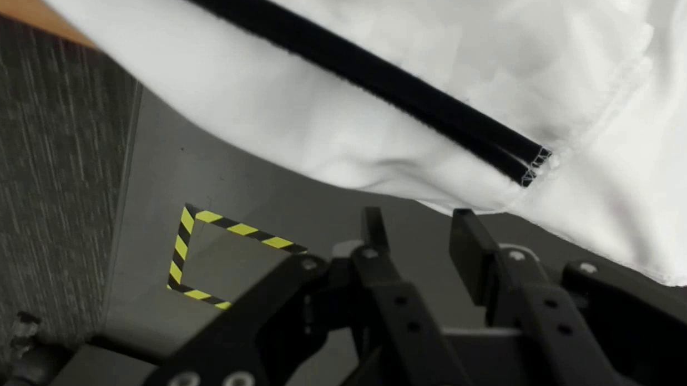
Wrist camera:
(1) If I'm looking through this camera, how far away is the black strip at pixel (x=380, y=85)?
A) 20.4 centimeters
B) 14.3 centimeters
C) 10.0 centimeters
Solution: A
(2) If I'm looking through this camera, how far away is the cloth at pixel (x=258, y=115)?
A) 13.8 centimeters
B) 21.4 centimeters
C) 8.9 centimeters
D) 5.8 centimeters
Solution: B
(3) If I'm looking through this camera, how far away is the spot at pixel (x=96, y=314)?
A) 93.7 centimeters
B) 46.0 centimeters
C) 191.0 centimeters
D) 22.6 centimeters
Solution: C
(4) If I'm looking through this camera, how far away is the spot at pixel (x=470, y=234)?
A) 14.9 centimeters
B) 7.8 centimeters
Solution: A
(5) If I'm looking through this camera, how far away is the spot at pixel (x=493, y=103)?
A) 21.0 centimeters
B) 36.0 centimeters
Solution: A
